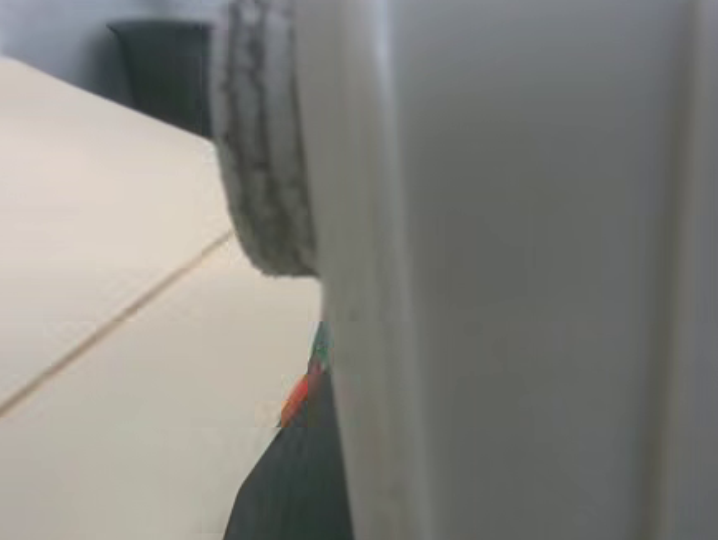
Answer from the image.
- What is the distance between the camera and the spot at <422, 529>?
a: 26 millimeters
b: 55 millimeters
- b
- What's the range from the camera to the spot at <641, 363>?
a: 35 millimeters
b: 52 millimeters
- b
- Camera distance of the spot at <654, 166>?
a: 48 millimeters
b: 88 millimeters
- a
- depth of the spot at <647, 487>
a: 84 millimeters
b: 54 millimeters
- b
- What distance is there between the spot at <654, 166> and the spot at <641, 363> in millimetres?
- 16 millimeters
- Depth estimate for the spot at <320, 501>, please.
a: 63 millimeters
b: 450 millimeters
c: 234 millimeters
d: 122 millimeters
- a
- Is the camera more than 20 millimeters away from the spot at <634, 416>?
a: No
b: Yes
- b
